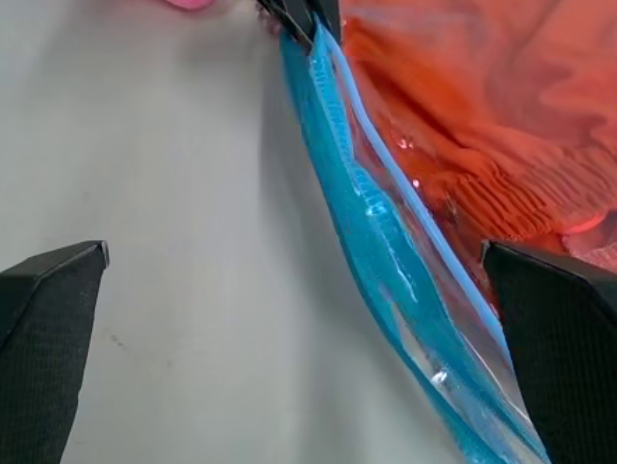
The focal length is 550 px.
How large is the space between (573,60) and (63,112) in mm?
210

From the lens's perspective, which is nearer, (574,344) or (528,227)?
(574,344)

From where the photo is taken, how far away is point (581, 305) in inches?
3.06

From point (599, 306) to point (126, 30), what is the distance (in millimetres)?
247

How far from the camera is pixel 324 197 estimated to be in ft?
0.68

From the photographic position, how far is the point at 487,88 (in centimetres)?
22.5

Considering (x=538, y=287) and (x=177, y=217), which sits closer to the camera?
(x=538, y=287)

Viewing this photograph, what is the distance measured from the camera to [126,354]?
166mm

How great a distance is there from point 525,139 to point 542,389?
134mm

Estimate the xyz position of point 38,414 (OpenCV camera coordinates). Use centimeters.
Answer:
(-3.5, 2.3, 6.8)

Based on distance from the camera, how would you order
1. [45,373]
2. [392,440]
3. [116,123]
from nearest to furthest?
1. [45,373]
2. [392,440]
3. [116,123]

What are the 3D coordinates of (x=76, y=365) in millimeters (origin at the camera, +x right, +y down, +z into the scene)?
(-36, 21, 83)

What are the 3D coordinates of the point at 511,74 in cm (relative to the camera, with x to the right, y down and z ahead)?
(8.1, -6.4, 22.9)

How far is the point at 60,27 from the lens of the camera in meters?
0.26

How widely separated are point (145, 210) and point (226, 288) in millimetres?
45

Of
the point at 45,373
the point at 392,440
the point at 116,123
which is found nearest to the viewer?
the point at 45,373

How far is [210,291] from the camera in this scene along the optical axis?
0.599 feet

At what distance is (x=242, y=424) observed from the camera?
6.27 inches

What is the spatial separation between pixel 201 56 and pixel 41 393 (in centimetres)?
20.8

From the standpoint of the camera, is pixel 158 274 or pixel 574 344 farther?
pixel 158 274

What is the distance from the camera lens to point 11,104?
0.23 meters

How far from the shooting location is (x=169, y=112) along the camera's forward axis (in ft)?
0.75

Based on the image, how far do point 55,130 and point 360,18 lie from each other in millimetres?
140
